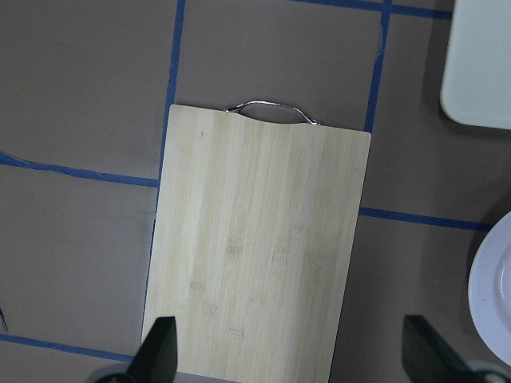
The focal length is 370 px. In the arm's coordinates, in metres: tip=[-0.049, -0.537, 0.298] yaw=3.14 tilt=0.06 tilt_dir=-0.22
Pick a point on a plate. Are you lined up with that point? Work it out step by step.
Plate: at (490, 273)
Going straight down, the gripper lands at: (281, 217)
Offset right in the image ≈ 0.242 m
Offset up in the image ≈ -0.065 m
Image right, in the arm's axes = (cos(yaw), sin(yaw)) = (cos(3.14), sin(3.14)) = (-1.000, 0.002)
Image up, in the arm's axes = (-sin(yaw), cos(yaw)) = (-0.002, -1.000)
Move = offset right × image right + offset up × image up = 0.242 × (-1.000, 0.002) + (-0.065) × (-0.002, -1.000) = (-0.242, 0.065) m
Goal = tip + move = (-0.049, -0.537) + (-0.242, 0.065) = (-0.291, -0.472) m
Distance to move = √((-0.242)² + 0.065²) = 0.251 m
Lined up (within 0.02 m)? 0.251 ≥ 0.02, so no
